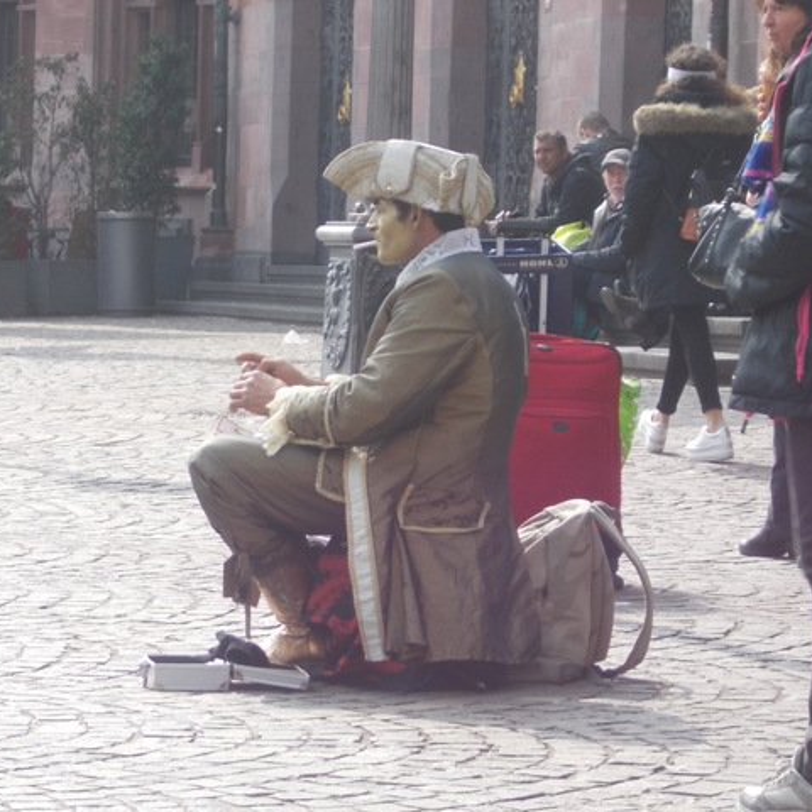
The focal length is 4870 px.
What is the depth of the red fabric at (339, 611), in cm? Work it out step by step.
Opposite edges: (320, 547), (386, 679)
True size ≈ 38.1 cm
Size in the image = √((386 − 320)² + (679 − 547)²) = 148 px
Distance from the camera = focal length × true size ÷ size in the image = 4870 × 38.1 ÷ 148 = 1253.7 cm
